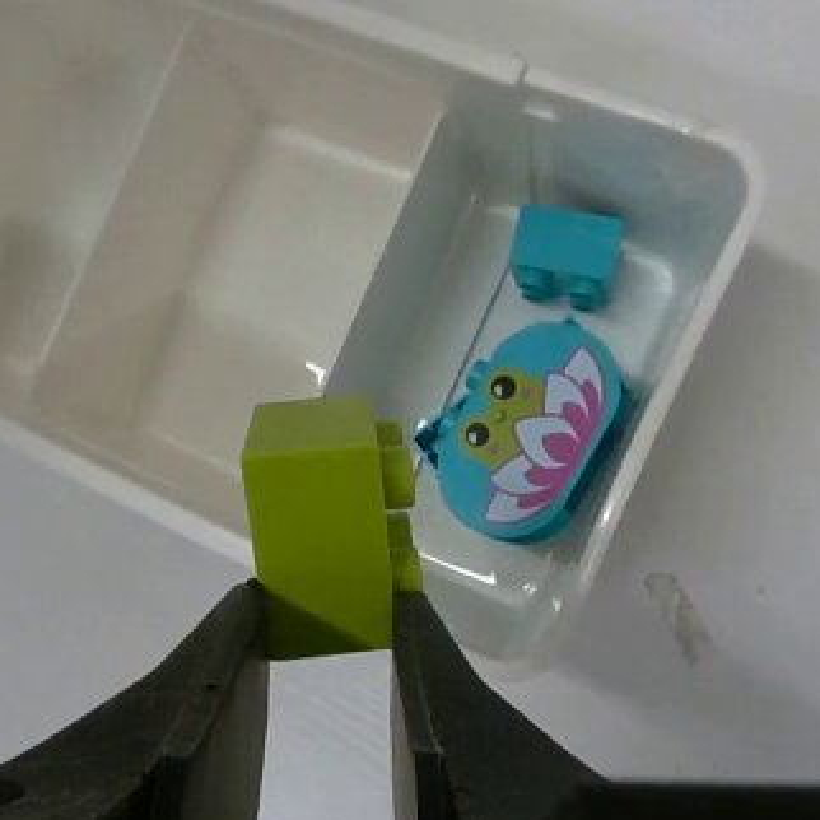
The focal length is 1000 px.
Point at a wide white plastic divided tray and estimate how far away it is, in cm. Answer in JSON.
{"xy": [123, 189], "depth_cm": 33.0}
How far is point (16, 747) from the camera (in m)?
0.371
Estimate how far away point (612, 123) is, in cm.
25.9
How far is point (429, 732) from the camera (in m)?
0.091
